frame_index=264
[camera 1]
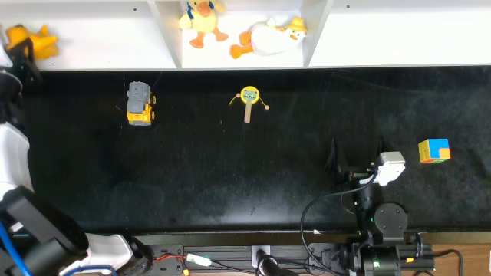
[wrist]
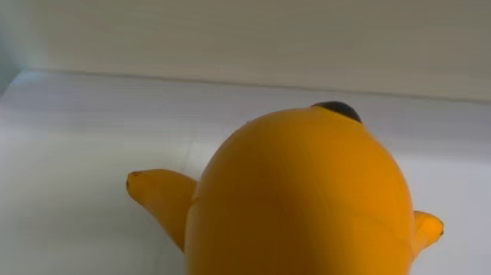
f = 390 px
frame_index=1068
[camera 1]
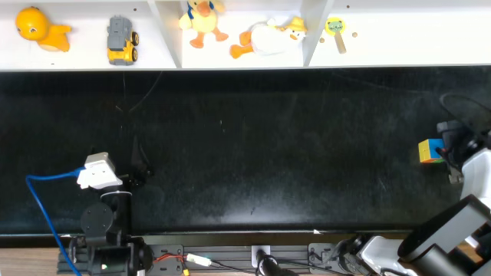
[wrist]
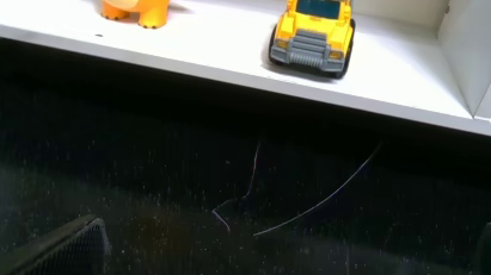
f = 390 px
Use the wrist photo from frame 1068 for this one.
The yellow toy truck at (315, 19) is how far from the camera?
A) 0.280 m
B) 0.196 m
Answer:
A
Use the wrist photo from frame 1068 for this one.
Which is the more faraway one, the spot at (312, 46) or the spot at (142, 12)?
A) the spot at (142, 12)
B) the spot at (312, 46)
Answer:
A
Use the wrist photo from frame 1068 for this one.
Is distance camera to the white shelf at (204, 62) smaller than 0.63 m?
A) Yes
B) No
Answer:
A
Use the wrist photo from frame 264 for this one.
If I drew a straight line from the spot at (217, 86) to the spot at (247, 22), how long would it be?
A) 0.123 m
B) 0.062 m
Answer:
B
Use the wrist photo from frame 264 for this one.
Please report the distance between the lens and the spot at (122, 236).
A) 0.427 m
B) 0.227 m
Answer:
B
